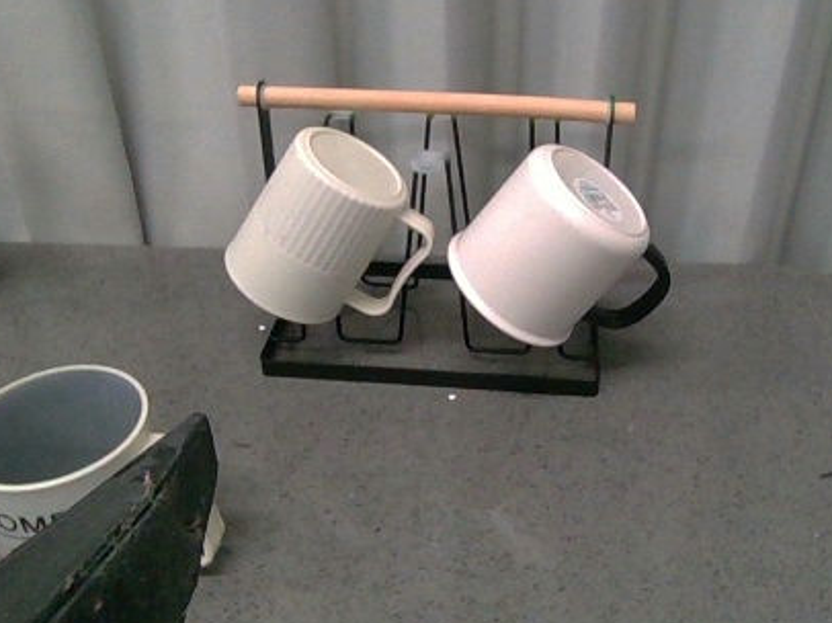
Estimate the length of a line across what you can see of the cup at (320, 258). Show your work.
Physical size ~ 11.7 cm
Edges: (283, 319), (385, 157)
Size in pixels = sqrt((385 - 283)**2 + (319 - 157)**2) = 191 px
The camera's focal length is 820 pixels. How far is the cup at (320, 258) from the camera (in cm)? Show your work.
Depth = focal length * physical size / size in pixels = 820 * 11.7 / 191 = 50.2 cm
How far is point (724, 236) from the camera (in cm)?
69.2
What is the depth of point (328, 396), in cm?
53.4
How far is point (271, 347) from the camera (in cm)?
56.6
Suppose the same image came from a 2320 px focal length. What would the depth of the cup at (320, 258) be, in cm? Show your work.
Depth = focal length * physical size / size in pixels = 2320 * 11.7 / 191 = 142.1 cm
